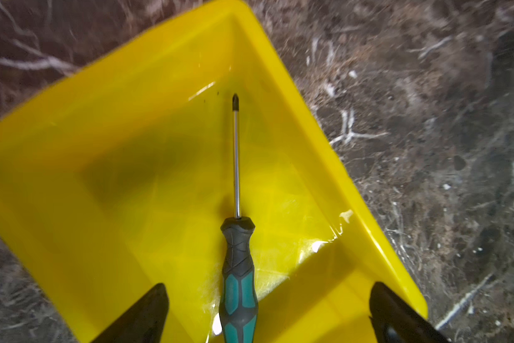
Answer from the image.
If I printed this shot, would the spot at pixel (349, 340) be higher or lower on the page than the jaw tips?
Lower.
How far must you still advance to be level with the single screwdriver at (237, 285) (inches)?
1.8 inches.
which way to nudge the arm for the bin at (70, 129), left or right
Left.
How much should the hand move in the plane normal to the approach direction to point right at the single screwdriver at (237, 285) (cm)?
Left: 2.5 centimetres / down: 5.3 centimetres.
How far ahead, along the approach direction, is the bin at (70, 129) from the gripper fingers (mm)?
62 millimetres.
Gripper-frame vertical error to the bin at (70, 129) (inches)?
Up: 2.2 inches.
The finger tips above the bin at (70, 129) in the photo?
No.
